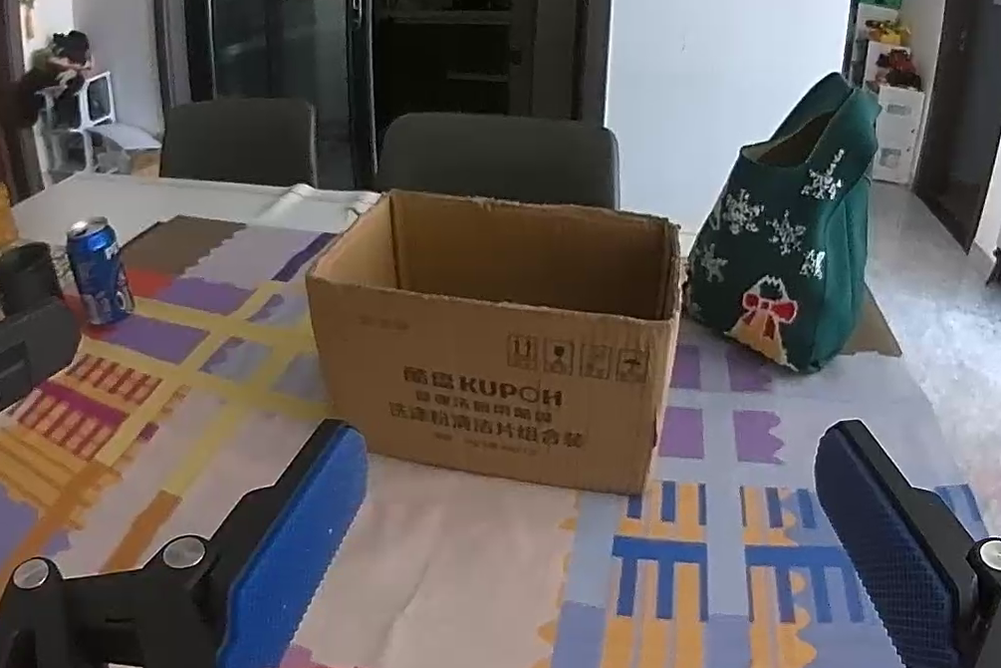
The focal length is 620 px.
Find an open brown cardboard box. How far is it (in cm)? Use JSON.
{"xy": [499, 336], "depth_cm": 33.5}
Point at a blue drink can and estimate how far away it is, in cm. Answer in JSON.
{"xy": [101, 273], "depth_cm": 47.1}
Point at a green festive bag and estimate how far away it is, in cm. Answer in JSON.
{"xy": [793, 221], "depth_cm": 48.6}
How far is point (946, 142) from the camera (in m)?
3.069
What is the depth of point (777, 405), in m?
0.478
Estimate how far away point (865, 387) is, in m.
0.500
